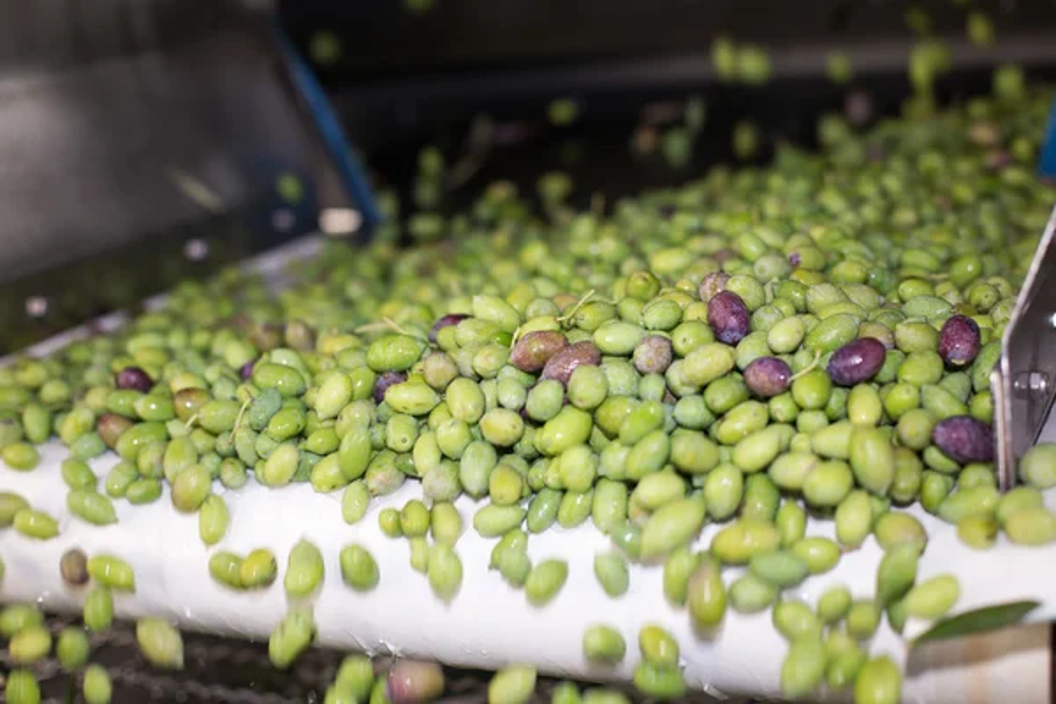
Relative to the camera, the surface at (143, 498) sits at a depth of 540 millimetres.
The purple olive seen at (858, 361) lies at a distance from the olive leaf seen at (977, 622) of about 99 millimetres.
The camera is separated from the purple olive seen at (858, 361) by 480 millimetres.
The distance between the lens and the olive leaf is 427 millimetres.
From where the picture was taken, the surface at (44, 476) is about 567 millimetres away.
The straight-line distance between the surface at (44, 476) and the surface at (154, 535) is 67 millimetres.
The real-world distance between the surface at (143, 498) and the surface at (129, 481) is approximately 11 millimetres.
The estimated depth of the surface at (129, 481) from the camera is 546 millimetres.
